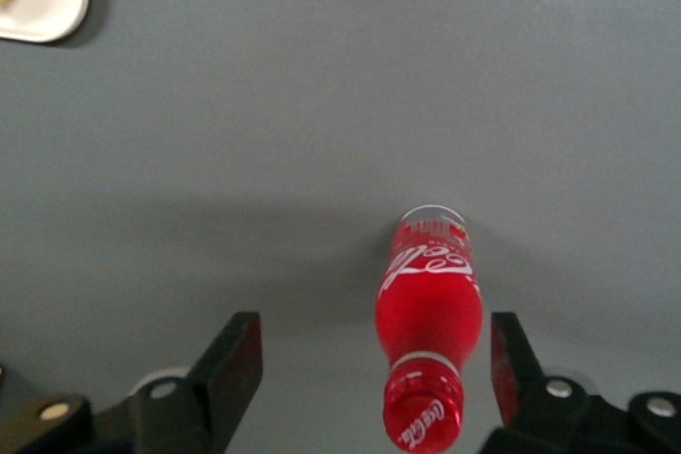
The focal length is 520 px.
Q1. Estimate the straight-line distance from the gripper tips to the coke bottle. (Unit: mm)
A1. 50 mm

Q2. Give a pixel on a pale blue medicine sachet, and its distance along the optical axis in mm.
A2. Not visible

